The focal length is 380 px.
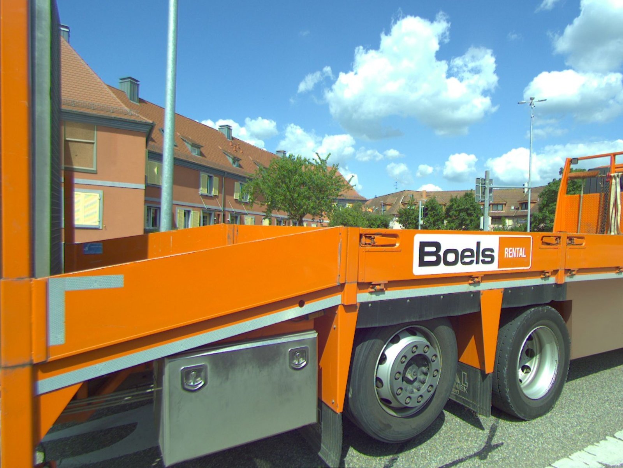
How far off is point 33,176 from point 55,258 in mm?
955

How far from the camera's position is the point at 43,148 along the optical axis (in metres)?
2.92

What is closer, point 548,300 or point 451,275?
point 451,275

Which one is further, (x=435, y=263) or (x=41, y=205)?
(x=41, y=205)

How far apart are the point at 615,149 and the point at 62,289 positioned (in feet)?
27.6

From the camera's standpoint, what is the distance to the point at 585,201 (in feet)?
23.1

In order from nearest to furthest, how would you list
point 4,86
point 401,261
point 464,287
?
point 4,86 → point 401,261 → point 464,287

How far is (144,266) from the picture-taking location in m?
3.74

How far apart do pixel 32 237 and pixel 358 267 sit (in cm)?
234

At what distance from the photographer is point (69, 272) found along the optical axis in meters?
3.67

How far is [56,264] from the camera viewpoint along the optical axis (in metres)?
3.57

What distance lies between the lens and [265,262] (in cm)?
188

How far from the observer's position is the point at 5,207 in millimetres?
1459

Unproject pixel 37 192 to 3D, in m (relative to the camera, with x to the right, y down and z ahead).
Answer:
(-1.95, -0.28, 2.87)

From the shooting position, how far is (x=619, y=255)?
3.66 metres

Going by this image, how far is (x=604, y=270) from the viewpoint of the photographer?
145 inches

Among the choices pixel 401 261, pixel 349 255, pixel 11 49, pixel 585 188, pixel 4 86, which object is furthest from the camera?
pixel 585 188

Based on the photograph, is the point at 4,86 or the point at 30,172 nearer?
the point at 4,86

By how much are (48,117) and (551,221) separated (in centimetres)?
809

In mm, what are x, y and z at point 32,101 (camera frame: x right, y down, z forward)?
(-1940, -881, 2799)

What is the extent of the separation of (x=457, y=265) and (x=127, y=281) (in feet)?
8.05

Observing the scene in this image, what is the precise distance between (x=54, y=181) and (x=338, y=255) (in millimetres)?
2862

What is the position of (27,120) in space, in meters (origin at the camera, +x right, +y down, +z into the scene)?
(-1.95, -0.75, 2.77)
